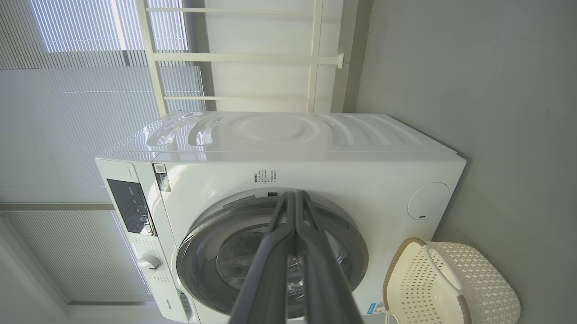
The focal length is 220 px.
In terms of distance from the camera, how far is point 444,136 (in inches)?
20.73

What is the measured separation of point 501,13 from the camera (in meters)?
0.383

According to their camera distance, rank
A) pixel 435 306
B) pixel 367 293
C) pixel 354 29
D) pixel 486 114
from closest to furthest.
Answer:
pixel 486 114
pixel 435 306
pixel 367 293
pixel 354 29

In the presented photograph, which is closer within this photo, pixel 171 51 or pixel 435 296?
pixel 435 296

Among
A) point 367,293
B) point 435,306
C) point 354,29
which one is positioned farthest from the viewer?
point 354,29

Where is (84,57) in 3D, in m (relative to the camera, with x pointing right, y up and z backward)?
(-0.841, 0.419, -0.881)

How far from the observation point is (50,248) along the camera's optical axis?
1.335 metres

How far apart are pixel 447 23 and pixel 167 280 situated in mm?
940

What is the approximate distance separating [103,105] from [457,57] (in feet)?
4.253

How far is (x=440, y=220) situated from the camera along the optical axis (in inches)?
21.23

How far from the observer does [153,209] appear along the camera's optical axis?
0.466 meters

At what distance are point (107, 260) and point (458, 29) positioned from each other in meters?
2.042

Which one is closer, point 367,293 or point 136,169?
point 136,169

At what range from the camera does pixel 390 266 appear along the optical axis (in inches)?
22.47

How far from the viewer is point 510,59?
0.373 m

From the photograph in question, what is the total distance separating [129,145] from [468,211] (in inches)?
29.61

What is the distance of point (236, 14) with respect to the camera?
32.81 inches

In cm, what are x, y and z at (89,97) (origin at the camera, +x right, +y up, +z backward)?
(-87.1, 27.1, -94.9)

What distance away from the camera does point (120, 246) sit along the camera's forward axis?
53.82 inches

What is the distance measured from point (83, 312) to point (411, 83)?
8.273 ft

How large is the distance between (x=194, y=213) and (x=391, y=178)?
420 mm

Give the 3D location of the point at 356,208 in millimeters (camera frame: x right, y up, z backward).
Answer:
(151, -109, -488)
